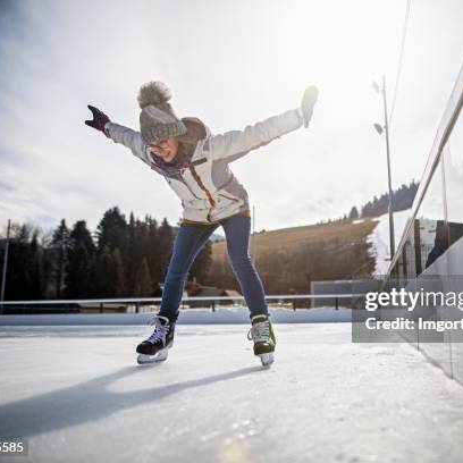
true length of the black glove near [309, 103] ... 0.23 m
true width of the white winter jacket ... 0.51 m
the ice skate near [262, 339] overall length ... 0.27 m
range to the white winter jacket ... 2.46 m
